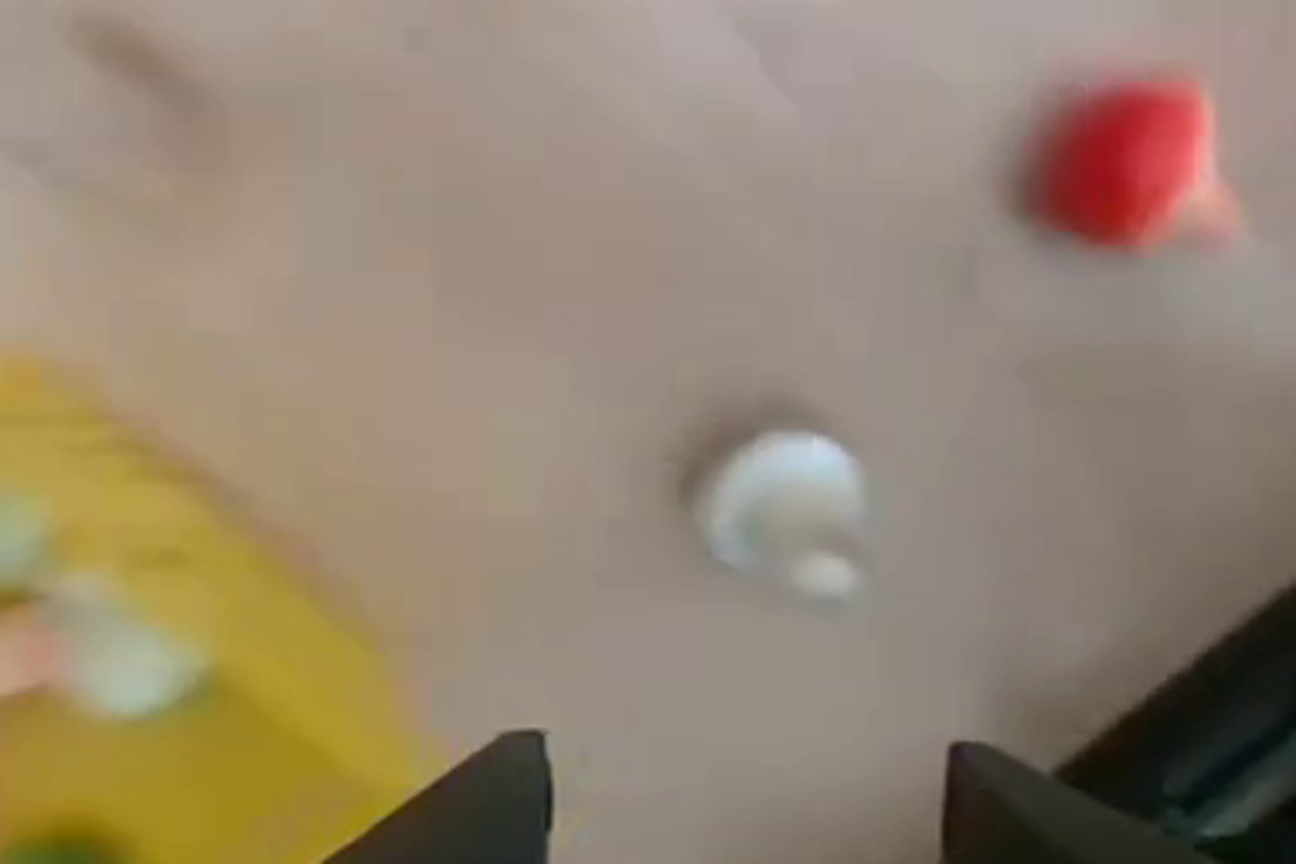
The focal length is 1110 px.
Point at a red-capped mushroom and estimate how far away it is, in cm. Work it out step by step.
Position in the image: (1131, 188)
Endpoints: (1036, 178), (1215, 153)
Size in the image = √((1215 - 1036)² + (178 - 153)²) = 181 px
Actual size ≈ 2.8 cm
Depth = focal length · actual size / size in the image = 1110 · 2.8 / 181 = 17.2 cm
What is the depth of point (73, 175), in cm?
17.0
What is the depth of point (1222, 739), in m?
0.23
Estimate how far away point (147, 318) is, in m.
0.18
